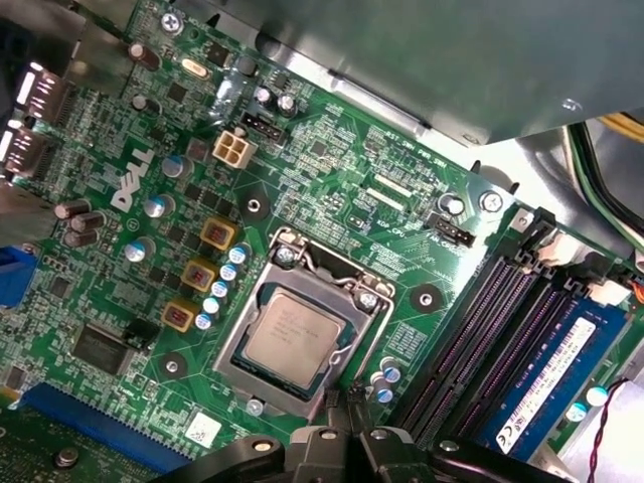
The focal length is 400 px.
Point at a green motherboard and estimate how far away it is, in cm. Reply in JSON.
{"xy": [334, 178], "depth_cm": 14.9}
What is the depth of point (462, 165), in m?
0.15
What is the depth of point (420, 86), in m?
0.12
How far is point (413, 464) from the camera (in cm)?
9.0
